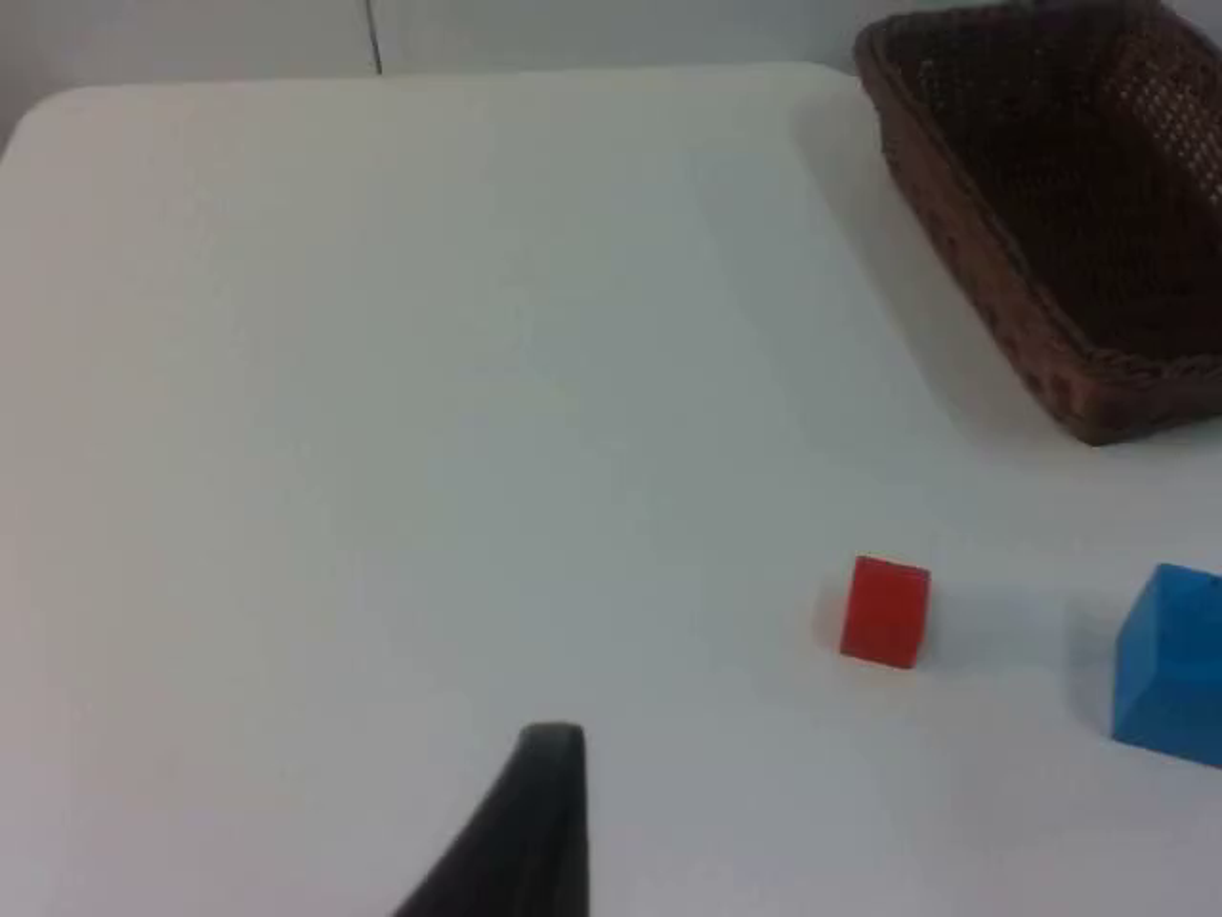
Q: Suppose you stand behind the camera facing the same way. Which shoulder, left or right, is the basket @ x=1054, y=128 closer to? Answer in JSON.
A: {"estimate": "right"}
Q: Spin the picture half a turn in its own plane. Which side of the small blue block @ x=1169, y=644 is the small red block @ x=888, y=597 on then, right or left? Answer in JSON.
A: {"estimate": "right"}
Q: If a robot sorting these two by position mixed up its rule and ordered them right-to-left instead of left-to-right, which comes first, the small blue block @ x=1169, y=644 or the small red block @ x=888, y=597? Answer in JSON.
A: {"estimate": "the small blue block"}
